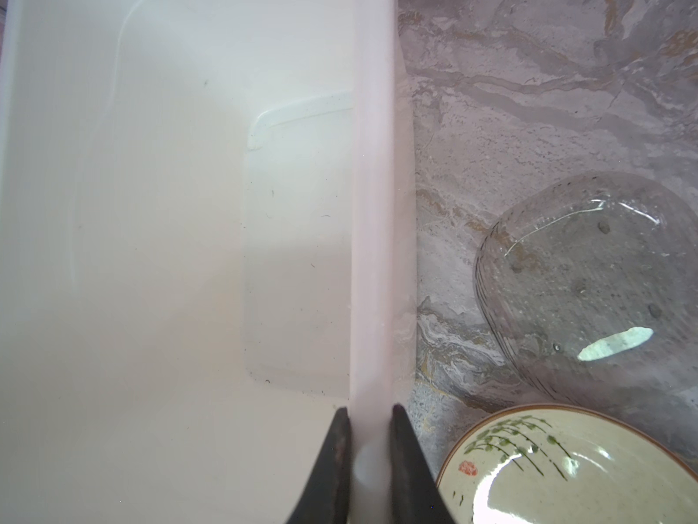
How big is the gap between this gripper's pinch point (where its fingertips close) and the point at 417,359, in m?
0.171

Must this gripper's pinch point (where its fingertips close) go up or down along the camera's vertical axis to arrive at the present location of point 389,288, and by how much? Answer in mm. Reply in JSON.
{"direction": "up", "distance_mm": 42}

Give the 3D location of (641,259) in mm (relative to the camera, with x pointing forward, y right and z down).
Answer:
(198, 211, -2)

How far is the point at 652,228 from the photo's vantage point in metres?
0.196

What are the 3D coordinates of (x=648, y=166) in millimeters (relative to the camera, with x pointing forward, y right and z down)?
(199, 219, -65)

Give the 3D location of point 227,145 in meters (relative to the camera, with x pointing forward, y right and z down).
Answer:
(0.288, -0.115, -0.105)

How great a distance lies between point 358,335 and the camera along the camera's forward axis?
3.00 inches

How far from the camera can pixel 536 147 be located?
228 millimetres

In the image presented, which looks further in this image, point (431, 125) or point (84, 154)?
point (431, 125)

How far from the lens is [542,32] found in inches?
9.13

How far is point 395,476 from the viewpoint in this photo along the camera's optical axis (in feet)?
0.216

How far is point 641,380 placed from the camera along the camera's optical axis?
0.195m

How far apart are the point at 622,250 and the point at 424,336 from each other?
0.524ft

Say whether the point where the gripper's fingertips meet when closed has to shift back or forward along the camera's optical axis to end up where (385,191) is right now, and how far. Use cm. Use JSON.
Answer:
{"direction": "back", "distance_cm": 2.2}

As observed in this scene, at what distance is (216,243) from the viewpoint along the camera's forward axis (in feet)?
0.946

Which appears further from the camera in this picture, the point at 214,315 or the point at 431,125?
the point at 214,315

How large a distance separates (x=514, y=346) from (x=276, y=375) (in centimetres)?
21.1

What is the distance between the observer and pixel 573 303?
21.3cm

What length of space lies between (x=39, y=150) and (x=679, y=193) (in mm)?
422

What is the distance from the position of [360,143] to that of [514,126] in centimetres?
22.6

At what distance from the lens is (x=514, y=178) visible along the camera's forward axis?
0.764 feet

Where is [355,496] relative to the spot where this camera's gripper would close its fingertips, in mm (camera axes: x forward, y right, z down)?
(-23, -4, 4)

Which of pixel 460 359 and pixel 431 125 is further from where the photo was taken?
pixel 431 125

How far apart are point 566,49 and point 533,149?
8.0 cm

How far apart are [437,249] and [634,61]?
0.651 feet
